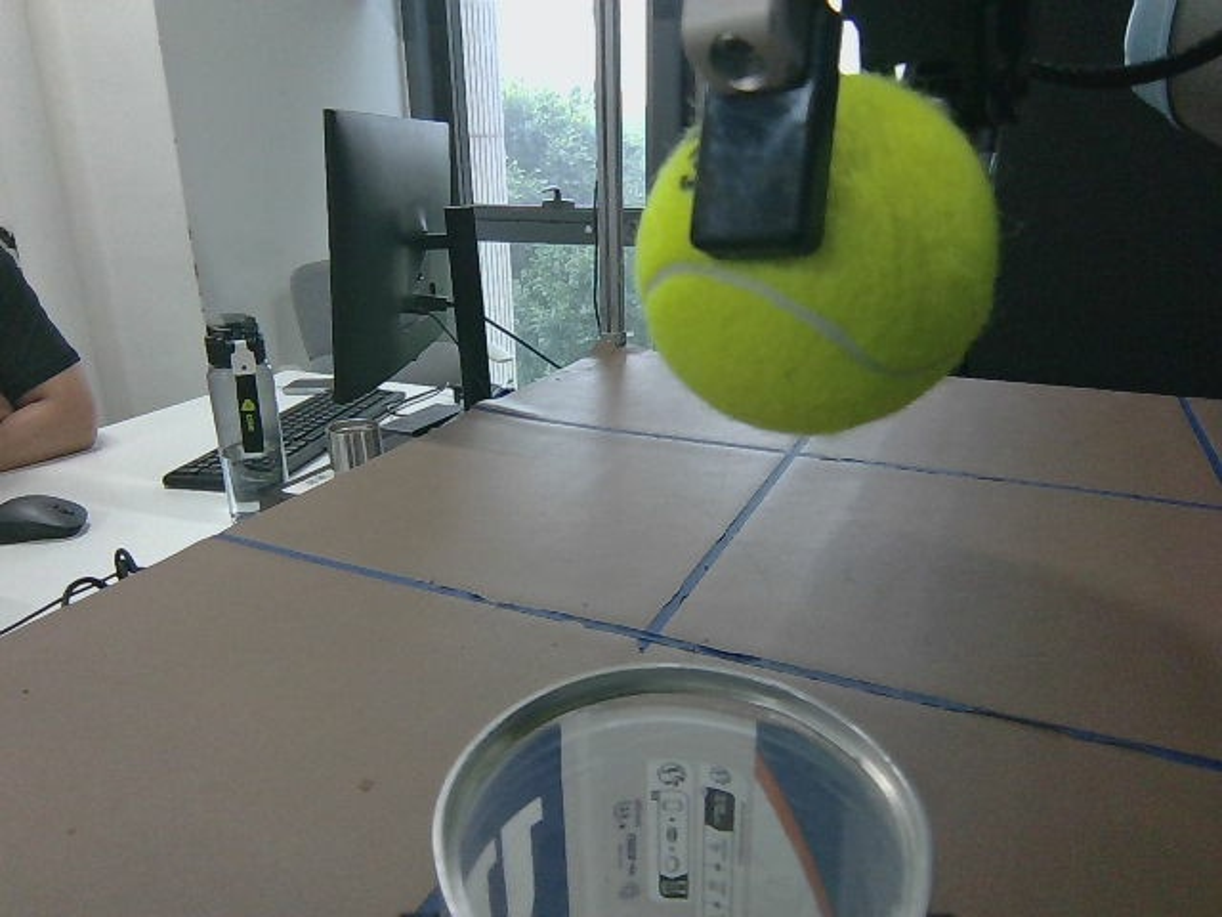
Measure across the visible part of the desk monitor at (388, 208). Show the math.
Real size ≈ 31.3 cm
Edges: (385, 117), (395, 372)
Apparent size = √((395 - 385)² + (372 - 117)²) = 255 px
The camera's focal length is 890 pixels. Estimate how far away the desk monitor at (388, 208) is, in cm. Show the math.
Depth = focal length · real size / apparent size = 890 · 31.3 / 255 = 109.2 cm
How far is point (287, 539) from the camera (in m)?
0.753
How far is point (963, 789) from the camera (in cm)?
45.4
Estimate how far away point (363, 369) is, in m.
1.050
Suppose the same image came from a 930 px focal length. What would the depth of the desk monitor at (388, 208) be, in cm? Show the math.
Depth = focal length · real size / apparent size = 930 · 31.3 / 255 = 114.2 cm
